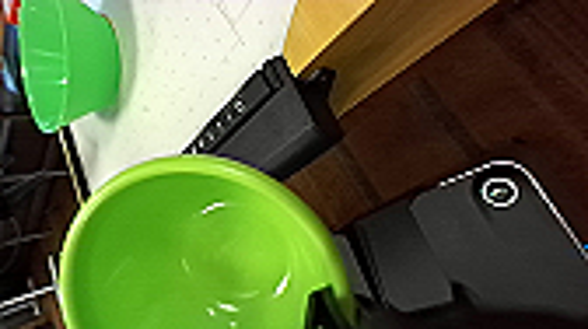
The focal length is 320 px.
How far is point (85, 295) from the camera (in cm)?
15.8
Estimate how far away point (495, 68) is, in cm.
80.4
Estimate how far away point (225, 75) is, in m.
0.300
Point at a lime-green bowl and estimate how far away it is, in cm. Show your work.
Position in the image: (201, 250)
Edge pixels: (68, 241), (330, 241)
Size in the image = 330 − 68 = 262 px
Real size ≈ 12.1 cm
Distance = focal length × real size / size in the image = 320 × 12.1 / 262 = 14.8 cm
